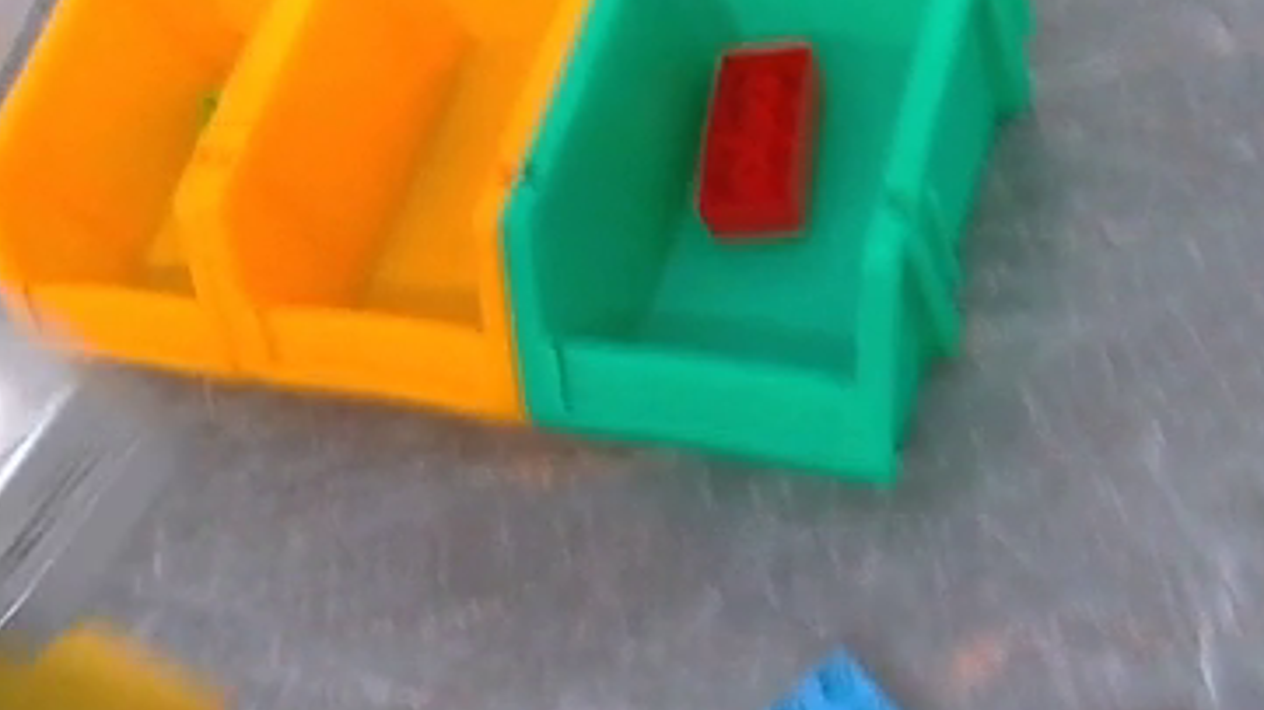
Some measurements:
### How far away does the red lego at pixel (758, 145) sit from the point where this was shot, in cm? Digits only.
44.4

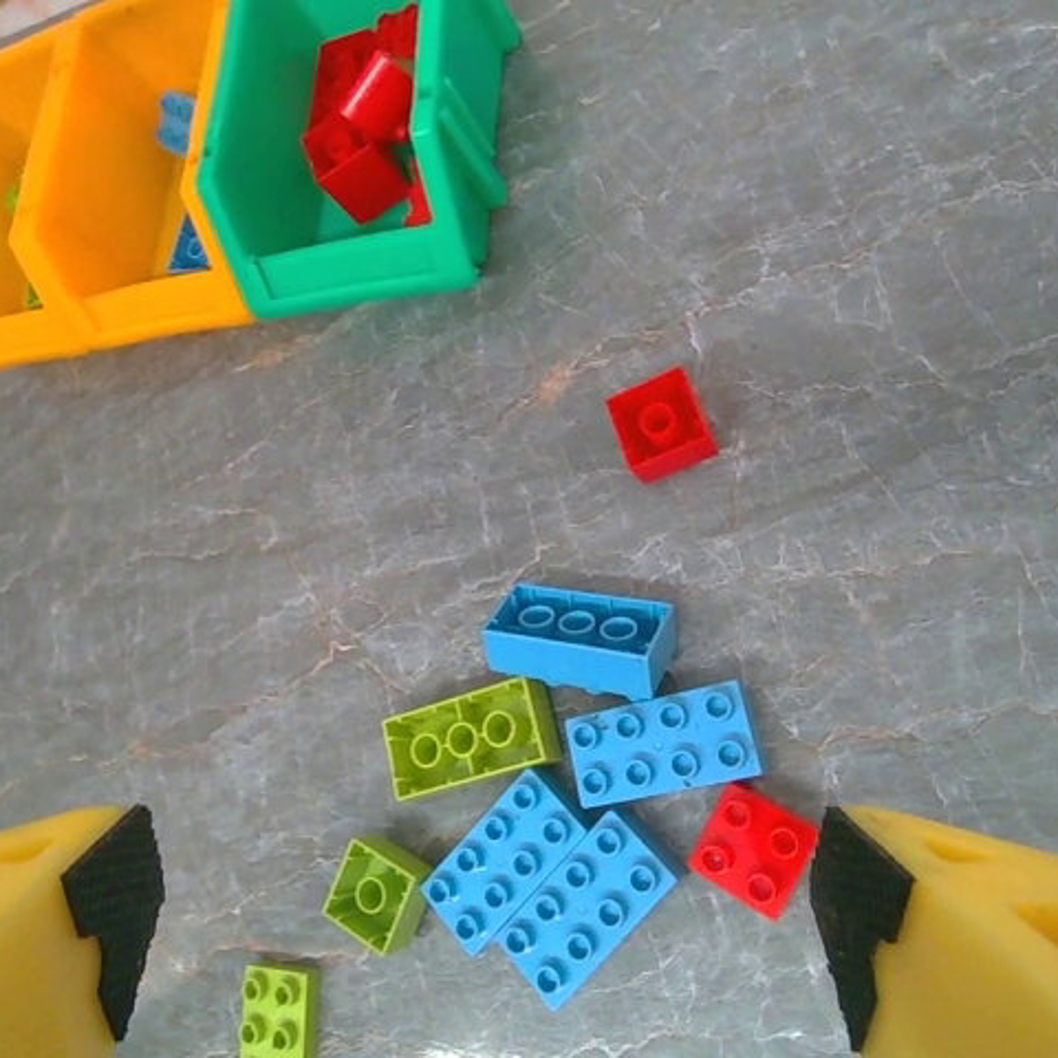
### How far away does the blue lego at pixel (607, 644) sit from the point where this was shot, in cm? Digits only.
30.5

